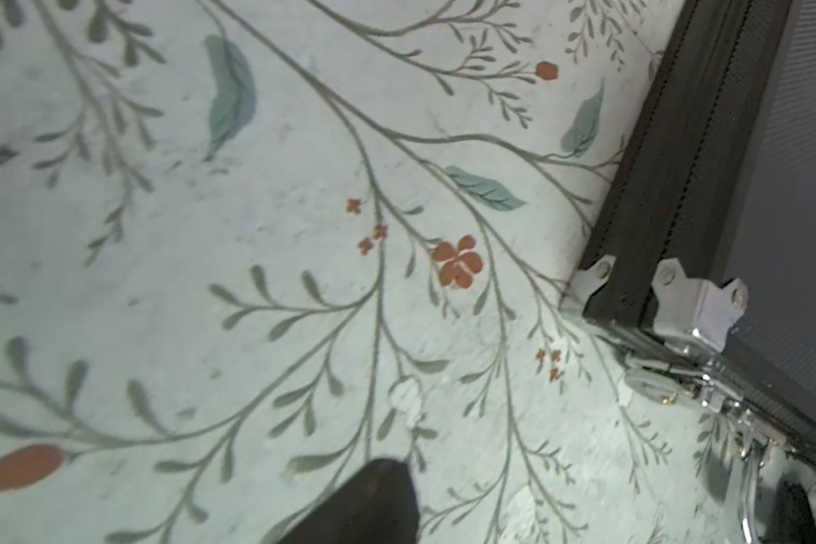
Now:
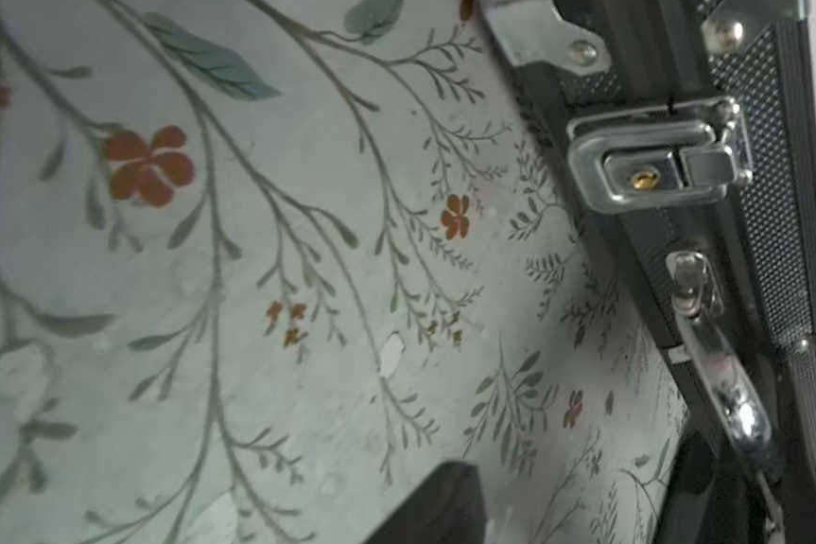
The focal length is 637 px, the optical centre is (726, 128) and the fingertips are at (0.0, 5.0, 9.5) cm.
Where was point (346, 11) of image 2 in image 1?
[561, 137]
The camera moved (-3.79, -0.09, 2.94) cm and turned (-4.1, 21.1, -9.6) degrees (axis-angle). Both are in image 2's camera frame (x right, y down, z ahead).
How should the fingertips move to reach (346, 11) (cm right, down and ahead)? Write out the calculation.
Same point in image 1: (561, 137)
Lens distortion: small
Without the rotation = (561, 137) rotated by (4.1, -21.1, 9.6) degrees = (275, 33)
Disparity in x = 275 - 346 = -71 px
Pixels from centre = 275 - 726 = -451 px
Depth = (focal length * move right - pixels from centre * move ahead) / disparity = (637 * (-3.79) - (-451) * 2.94) / (-71) = (-2414.23 - (-1325.94)) / (-71) = -1088.29 / (-71) = 15.3 cm
Right of the camera: about -9.1 cm
Down from the camera: about -2.6 cm
From the fingertips = (right, down, depth) - fingertips = (-9.1, -2.6, 15.3) - (0.0, 5.0, 9.5) = (-9.1, -7.6, 5.8) cm
Would the fingertips close on that exact spot? no
